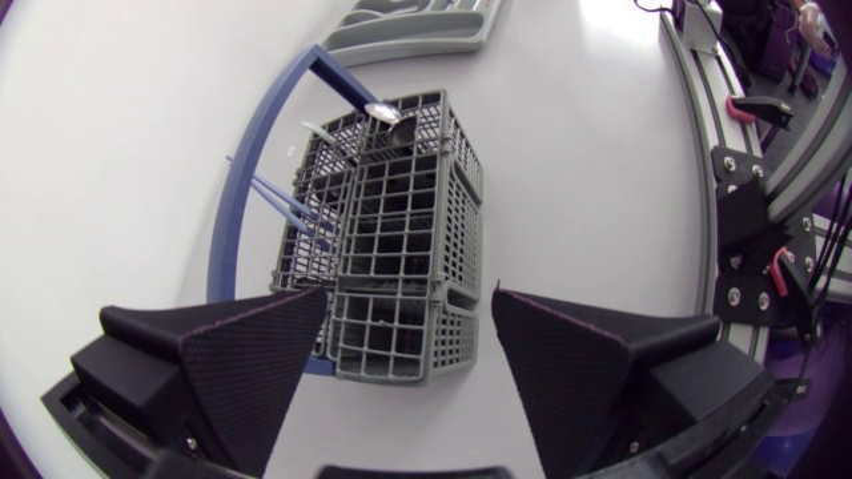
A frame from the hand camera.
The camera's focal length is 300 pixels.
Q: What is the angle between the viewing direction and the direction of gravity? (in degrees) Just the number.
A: 30
